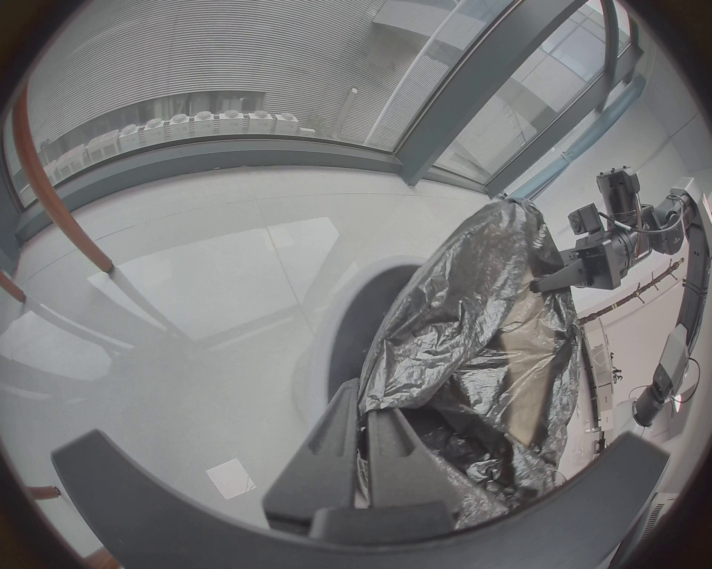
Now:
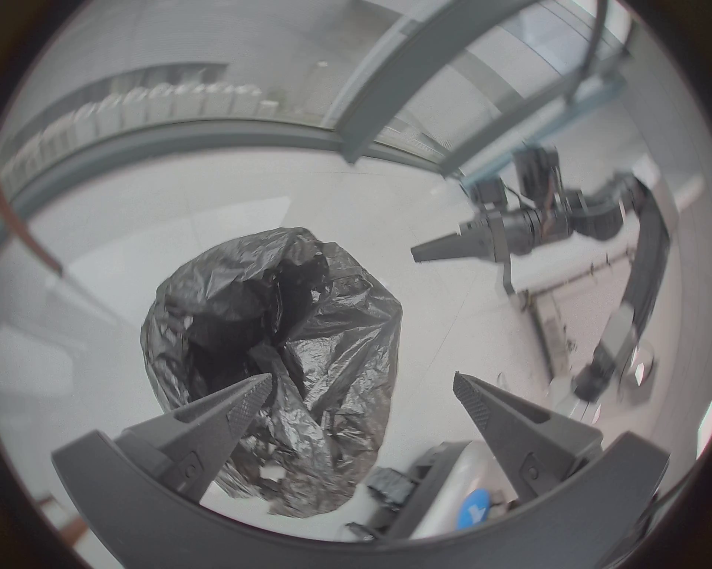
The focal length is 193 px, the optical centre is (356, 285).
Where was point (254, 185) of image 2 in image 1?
[328, 203]
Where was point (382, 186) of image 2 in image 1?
[439, 209]
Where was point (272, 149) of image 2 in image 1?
[339, 170]
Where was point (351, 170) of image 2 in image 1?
[412, 193]
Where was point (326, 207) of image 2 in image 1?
[396, 229]
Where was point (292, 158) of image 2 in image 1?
[358, 179]
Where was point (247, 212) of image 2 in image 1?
[324, 230]
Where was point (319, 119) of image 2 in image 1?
[380, 141]
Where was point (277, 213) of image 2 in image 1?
[352, 233]
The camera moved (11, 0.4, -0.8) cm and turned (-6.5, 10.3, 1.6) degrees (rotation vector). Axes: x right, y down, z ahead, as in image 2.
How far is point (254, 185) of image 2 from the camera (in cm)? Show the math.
In image 1: (328, 203)
Lens distortion: too large to triangulate
Depth ≈ 45.8 cm
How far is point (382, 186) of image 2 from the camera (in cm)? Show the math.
In image 1: (439, 209)
Lens distortion: too large to triangulate
Depth ≈ 87.1 cm
